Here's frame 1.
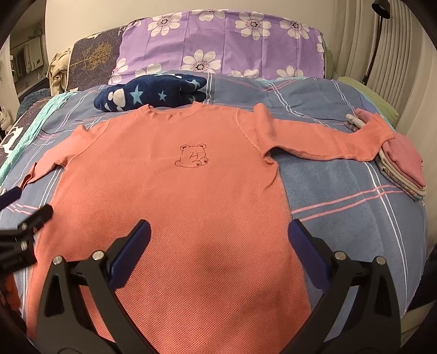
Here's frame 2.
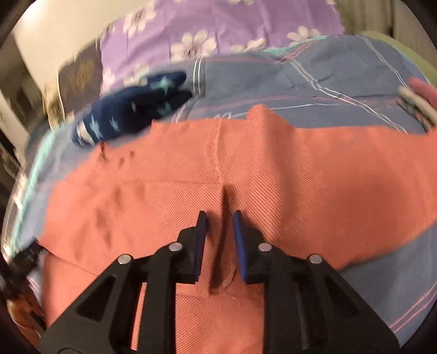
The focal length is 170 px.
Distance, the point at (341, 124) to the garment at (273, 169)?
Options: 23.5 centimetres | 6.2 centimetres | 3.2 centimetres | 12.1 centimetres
12.1 centimetres
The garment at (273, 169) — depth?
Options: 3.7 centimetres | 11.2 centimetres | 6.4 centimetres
11.2 centimetres
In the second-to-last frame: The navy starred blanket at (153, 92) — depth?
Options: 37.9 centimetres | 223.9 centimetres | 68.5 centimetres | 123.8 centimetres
37.9 centimetres
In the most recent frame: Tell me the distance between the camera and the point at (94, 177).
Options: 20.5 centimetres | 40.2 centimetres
20.5 centimetres
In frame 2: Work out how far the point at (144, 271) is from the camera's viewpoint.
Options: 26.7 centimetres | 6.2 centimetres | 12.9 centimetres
6.2 centimetres
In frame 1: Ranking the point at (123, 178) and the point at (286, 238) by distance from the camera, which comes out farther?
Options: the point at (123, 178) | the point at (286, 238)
the point at (123, 178)
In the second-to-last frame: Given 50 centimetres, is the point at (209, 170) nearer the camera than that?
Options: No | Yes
Yes
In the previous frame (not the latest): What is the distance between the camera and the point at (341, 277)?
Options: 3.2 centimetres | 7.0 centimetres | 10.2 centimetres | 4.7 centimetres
4.7 centimetres
